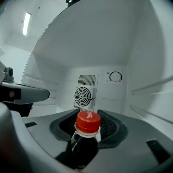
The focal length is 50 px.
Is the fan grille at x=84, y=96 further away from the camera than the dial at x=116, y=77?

Yes.

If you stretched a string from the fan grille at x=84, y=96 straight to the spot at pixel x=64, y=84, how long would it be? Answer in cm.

16 cm.

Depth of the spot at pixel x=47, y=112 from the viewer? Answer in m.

0.24 m.

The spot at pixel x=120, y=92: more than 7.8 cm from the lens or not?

Yes.

